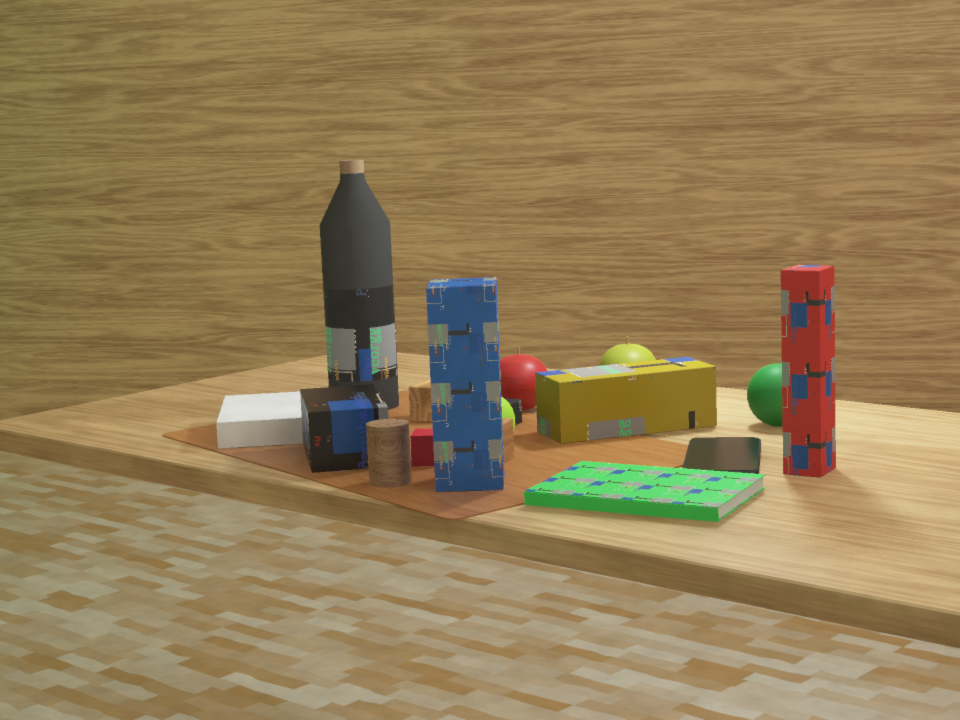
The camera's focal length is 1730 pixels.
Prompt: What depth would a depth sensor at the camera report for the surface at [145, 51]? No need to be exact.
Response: 17 ft

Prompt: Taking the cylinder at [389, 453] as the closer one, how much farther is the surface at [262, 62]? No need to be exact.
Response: 11 ft

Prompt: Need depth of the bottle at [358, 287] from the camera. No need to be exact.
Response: 7 ft

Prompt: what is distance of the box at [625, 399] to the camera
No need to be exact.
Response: 6 ft

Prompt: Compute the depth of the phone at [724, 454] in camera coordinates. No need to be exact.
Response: 6 ft

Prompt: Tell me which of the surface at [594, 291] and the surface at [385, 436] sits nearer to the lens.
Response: the surface at [385, 436]

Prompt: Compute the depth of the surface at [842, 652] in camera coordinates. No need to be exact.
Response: 11 ft

